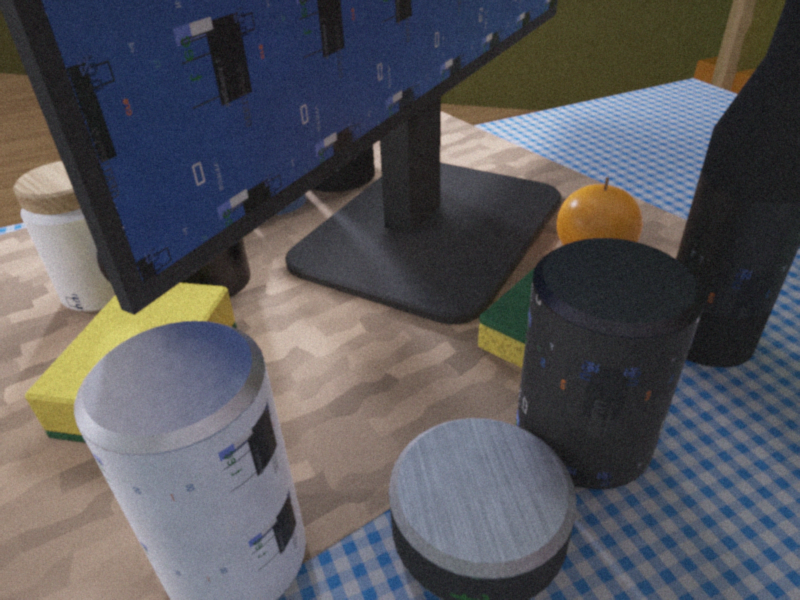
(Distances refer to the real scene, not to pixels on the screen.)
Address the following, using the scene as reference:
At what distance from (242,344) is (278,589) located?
0.117 metres

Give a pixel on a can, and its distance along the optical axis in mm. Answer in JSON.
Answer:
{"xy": [197, 459], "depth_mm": 200}

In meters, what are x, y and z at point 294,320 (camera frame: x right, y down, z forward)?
(-0.075, 0.015, 0.432)

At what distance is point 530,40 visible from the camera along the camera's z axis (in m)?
2.718

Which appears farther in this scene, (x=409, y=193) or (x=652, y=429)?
(x=409, y=193)

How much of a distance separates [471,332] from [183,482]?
0.809ft

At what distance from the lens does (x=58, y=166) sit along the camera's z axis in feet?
1.383

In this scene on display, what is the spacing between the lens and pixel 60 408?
33.2cm

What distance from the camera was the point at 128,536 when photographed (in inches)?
11.87

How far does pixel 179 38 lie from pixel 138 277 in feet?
0.318

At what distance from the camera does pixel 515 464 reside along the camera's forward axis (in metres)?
0.285

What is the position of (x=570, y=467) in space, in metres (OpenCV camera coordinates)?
(0.085, 0.084, 0.303)

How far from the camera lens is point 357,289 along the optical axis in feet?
1.460

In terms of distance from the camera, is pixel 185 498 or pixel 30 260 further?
pixel 30 260

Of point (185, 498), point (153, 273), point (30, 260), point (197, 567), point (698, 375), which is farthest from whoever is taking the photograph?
point (30, 260)

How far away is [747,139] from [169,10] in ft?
0.895

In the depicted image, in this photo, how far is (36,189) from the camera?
394 mm

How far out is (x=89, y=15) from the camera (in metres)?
0.205
